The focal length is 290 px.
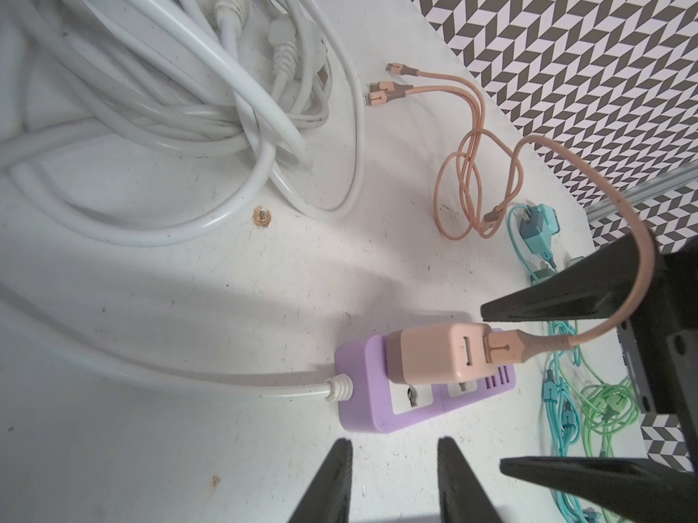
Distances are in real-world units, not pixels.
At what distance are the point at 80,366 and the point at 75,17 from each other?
0.140 metres

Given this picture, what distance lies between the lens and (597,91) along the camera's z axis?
49.0 centimetres

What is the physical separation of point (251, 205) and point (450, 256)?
0.191 metres

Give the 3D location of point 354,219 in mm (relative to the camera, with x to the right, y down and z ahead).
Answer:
(7, -28, 223)

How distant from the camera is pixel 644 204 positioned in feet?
2.176

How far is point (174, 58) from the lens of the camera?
0.182 meters

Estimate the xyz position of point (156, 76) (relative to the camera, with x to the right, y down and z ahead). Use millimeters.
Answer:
(-95, -86, 172)

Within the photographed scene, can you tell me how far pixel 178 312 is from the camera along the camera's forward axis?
0.462 feet

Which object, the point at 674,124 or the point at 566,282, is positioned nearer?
the point at 566,282

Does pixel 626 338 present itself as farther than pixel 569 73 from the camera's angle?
No

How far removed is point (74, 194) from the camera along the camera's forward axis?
0.137 metres

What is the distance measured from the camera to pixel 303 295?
0.178 metres

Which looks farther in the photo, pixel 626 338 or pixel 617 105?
pixel 617 105

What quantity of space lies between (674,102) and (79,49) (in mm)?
808

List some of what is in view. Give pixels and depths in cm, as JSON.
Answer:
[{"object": "purple power strip", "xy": [361, 398], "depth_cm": 15.0}, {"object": "pink plug", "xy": [430, 358], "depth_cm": 13.3}]

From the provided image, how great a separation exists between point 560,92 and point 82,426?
0.698 meters

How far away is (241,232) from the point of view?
0.556ft

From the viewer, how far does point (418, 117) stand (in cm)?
33.1
